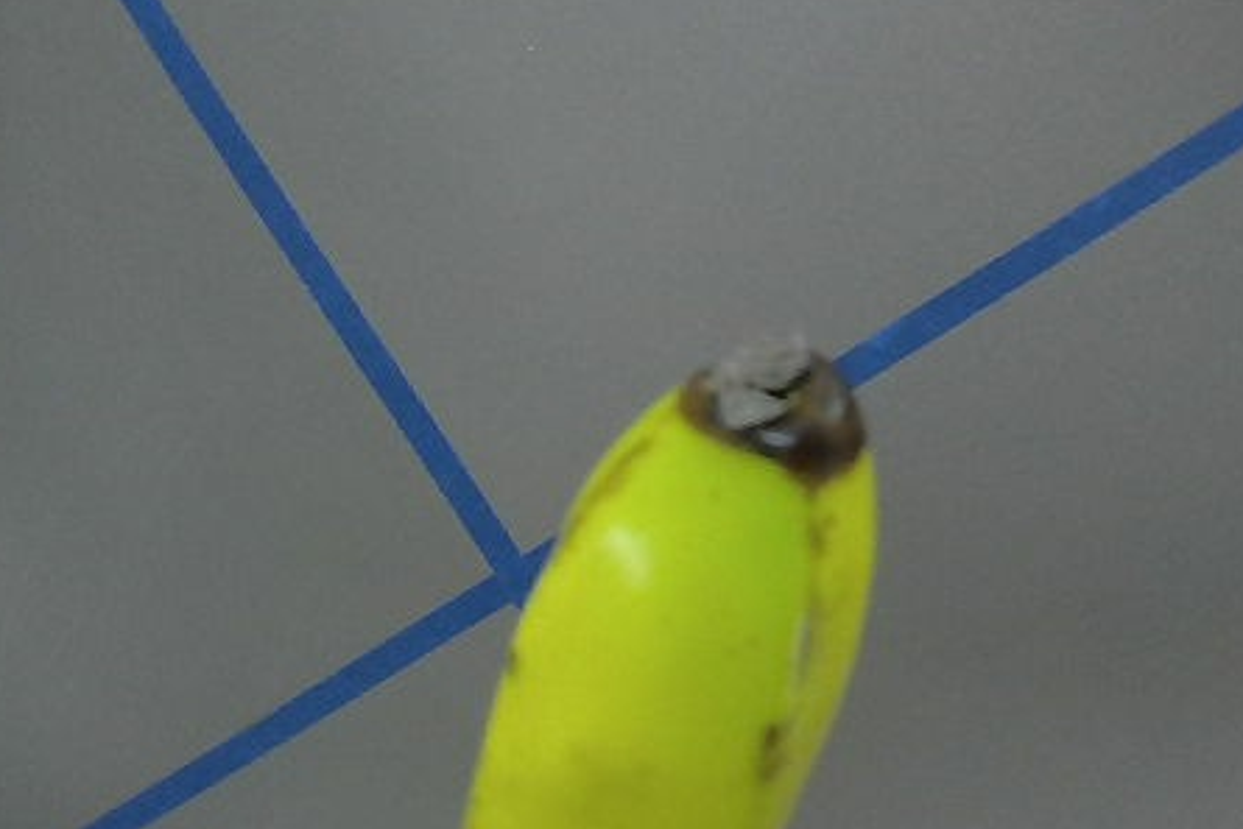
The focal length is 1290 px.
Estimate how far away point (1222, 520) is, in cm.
35.1
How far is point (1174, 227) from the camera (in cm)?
34.6
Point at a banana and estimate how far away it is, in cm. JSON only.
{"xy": [688, 629], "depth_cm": 11.0}
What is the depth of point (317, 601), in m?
0.39
